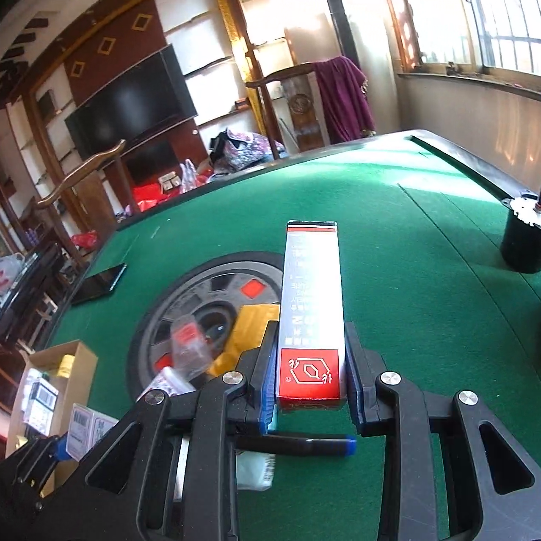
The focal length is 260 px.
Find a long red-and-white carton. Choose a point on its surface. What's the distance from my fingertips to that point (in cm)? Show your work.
Where the fingertips would meet: pixel (311, 338), depth ≈ 12.9 cm
Long red-and-white carton: pixel (312, 304), depth ≈ 11.3 cm
Forward = object depth - fingertip depth = 11.3 - 12.9 = -1.6 cm
Right of the fingertips ≈ 0.0 cm
Down from the fingertips ≈ -2.0 cm
Straight-line distance = sqrt(forward^2 + right^2 + down^2) = sqrt((-1.6)^2 + 0.0^2 + (-2.0)^2) = 2.6 cm
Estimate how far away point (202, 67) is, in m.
1.45
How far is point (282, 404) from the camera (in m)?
0.09
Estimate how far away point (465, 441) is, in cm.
4.7
